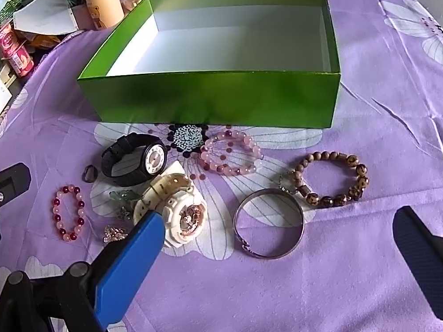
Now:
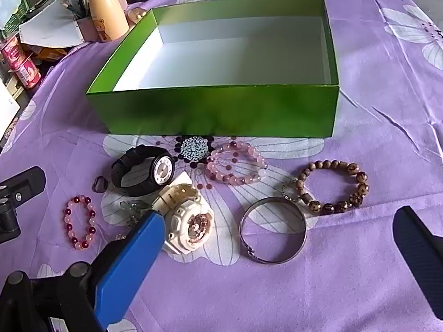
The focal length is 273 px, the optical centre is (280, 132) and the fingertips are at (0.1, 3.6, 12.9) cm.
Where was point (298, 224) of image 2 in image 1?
[295, 217]
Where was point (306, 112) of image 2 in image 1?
[305, 101]
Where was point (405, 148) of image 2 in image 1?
[406, 141]
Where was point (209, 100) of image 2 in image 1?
[205, 87]
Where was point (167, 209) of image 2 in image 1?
[158, 200]
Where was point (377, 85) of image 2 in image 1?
[377, 77]
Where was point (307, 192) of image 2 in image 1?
[304, 184]
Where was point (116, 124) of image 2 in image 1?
[107, 111]
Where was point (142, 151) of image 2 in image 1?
[134, 139]
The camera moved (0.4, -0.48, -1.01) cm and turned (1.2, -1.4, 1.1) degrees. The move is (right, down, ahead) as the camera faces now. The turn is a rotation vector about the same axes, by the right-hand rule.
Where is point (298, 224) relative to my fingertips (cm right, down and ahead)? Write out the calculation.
Match in image 1: (295, 217)
Lens distortion: small
With the camera's turn undone = (295, 217) rotated by (-1.2, 1.4, -1.1) degrees = (304, 223)
Parallax in x = 304 − 298 = 6 px, too small to triangulate
Estimated depth ≈ 23.4 cm
Right of the camera ≈ 1.6 cm
Down from the camera ≈ 8.2 cm
Offset = (right, down, depth) − fingertips = (1.6, 8.2, 23.4) − (0.1, 3.6, 12.9) = (1.5, 4.6, 10.5) cm
Between the fingers? no
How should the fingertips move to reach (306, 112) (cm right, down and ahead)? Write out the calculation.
Match in image 1: (305, 101)
Lens distortion: small
With the camera's turn undone = (305, 101) rotated by (-1.2, 1.4, -1.1) degrees = (311, 106)
Parallax in y = 106 − 112 = -6 px, too small to triangulate
Estimated depth ≈ 26.1 cm
Right of the camera = (x − centre x) × depth / focal length = (306 − 280) × 26.1 / 273 = 2.5 cm
Down from the camera = (y − centre y) × depth / focal length = (112 − 132) × 26.1 / 273 = -1.9 cm
Offset = (right, down, depth) − fingertips = (2.5, -1.9, 26.1) − (0.1, 3.6, 12.9) = (2.4, -5.5, 13.2) cm
Between the fingers? no
